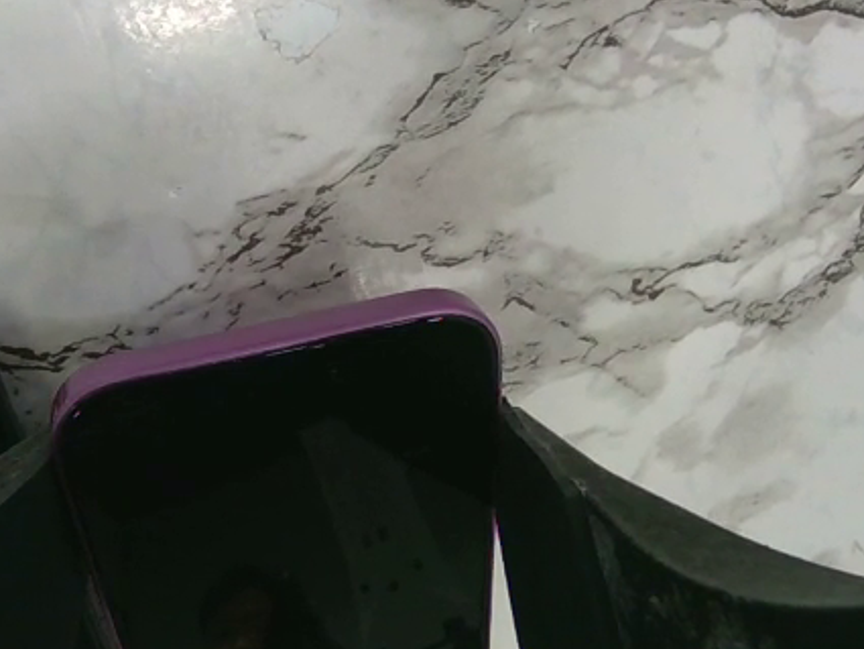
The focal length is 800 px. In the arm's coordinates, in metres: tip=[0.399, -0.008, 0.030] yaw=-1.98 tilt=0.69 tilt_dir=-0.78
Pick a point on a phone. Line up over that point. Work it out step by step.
Phone: pixel (283, 582)
Going straight down, the gripper lands at: (298, 427)
Error right in the image ≈ -0.006 m
Error up in the image ≈ -0.026 m
Image right, in the arm's axes = (cos(yaw), sin(yaw)) = (cos(-1.98), sin(-1.98)) = (-0.398, -0.917)
Image up, in the arm's axes = (-sin(yaw), cos(yaw)) = (0.917, -0.398)
Move = error right × image right + error up × image up = -0.006 × (-0.398, -0.917) + (-0.026) × (0.917, -0.398) = (-0.021, 0.016) m
Goal = tip + move = (0.399, -0.008) + (-0.021, 0.016) = (0.378, 0.008) m
Length of the move = √((-0.021)² + 0.016²) = 0.026 m
Lined up before the move (within 0.02 m)? 0.026 ≥ 0.02, so no
